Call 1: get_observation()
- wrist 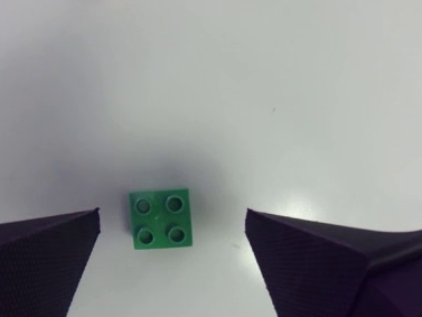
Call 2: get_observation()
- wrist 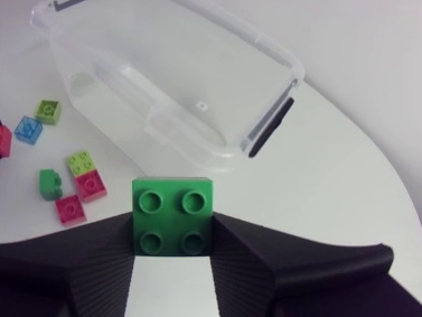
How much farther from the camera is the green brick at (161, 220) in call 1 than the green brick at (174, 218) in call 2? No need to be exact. 3 cm
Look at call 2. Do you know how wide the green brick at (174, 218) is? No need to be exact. 3 cm
